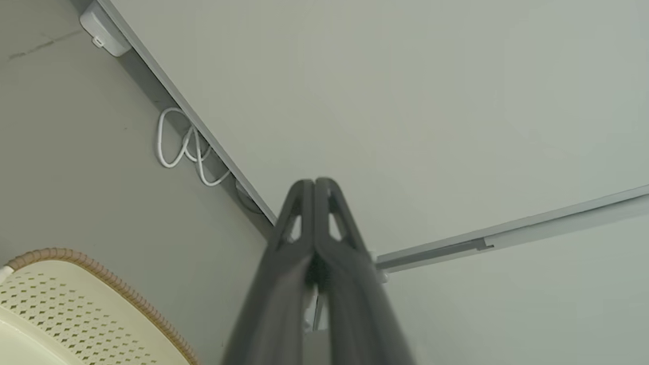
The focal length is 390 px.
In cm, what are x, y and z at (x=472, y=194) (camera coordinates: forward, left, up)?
(81.7, -31.3, -2.4)

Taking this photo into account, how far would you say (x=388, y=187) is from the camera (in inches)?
32.66

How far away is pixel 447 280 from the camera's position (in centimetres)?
99.1

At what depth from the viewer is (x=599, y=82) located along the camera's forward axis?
0.642 m

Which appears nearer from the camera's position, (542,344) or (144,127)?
(144,127)

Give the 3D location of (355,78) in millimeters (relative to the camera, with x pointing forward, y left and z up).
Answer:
(684, -58, 186)

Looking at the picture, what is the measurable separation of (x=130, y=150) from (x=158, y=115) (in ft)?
0.391

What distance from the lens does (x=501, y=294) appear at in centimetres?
99.1

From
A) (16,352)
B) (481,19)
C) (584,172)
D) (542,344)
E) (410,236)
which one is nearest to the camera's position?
(16,352)

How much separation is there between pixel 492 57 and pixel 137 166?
646mm

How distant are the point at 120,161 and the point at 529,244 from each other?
0.863m

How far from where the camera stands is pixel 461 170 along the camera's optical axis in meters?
0.784

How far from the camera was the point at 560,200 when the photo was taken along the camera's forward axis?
31.61 inches

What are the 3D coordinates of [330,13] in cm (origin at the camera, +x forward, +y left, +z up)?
(62.0, -1.1, 27.6)

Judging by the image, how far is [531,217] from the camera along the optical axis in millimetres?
841

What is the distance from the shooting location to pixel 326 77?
0.690m

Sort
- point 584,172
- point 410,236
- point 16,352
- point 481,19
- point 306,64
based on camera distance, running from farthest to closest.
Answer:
point 410,236
point 584,172
point 306,64
point 481,19
point 16,352

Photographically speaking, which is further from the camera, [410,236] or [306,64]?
[410,236]

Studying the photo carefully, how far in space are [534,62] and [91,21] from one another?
775mm

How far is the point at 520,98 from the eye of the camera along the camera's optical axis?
26.58 inches

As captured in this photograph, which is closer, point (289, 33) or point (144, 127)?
point (289, 33)

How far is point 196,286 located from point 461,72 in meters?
0.618

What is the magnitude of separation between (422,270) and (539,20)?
0.623m
